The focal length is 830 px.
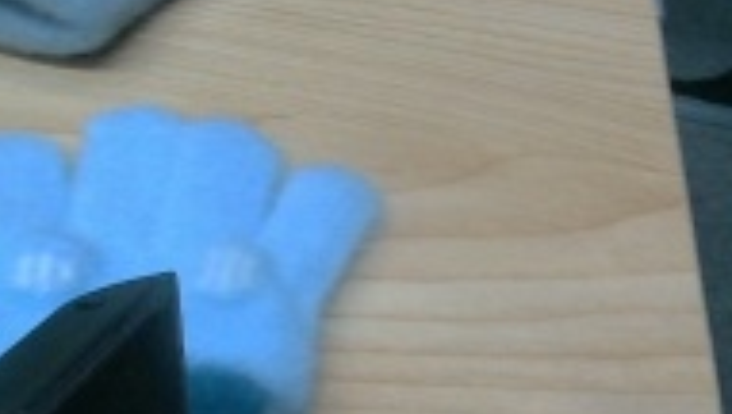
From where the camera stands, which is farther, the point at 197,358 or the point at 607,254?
the point at 607,254

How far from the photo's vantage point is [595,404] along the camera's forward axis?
13.5cm

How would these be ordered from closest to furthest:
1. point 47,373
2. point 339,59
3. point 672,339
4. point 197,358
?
point 47,373, point 197,358, point 672,339, point 339,59

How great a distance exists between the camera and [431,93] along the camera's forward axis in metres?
0.193

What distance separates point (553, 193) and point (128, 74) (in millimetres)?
96

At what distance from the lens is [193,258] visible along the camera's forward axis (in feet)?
0.461

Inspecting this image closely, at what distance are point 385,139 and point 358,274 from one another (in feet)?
0.128

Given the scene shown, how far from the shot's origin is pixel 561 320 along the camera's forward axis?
14.8 centimetres

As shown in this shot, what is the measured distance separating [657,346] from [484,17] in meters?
0.107

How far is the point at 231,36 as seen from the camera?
8.03 inches

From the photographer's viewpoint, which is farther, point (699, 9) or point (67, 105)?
point (699, 9)

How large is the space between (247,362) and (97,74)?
93 millimetres

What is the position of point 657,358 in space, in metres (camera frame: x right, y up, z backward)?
(0.052, -0.027, -0.143)

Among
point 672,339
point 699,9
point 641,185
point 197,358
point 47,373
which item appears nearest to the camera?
point 47,373

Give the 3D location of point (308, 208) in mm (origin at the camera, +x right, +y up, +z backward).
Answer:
(-10, -1, -153)

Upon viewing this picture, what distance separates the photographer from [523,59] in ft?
0.679

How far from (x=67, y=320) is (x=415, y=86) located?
0.125m

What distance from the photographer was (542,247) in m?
0.161

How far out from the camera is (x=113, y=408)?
78 mm

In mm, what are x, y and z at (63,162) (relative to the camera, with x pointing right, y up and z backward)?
(-55, 8, -160)

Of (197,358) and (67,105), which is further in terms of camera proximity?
(67,105)

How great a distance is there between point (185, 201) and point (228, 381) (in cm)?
4.2

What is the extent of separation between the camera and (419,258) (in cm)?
15.6
